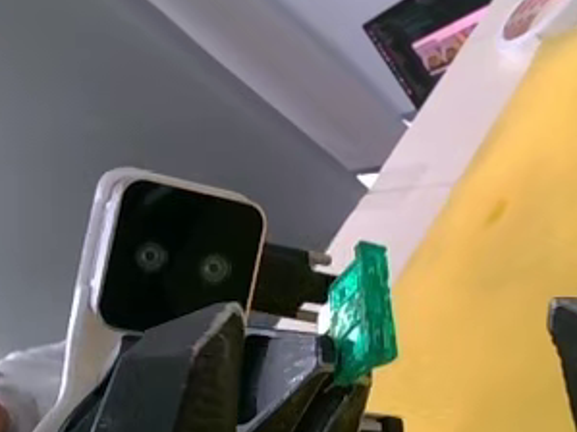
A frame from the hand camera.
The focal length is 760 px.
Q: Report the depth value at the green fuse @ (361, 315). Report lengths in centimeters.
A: 11.1
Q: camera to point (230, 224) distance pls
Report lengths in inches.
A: 8.4
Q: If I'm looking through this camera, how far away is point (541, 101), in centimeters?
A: 52.3
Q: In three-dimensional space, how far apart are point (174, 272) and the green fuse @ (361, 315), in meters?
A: 0.107
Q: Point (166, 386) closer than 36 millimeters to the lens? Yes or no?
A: No.
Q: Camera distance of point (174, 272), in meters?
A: 0.209
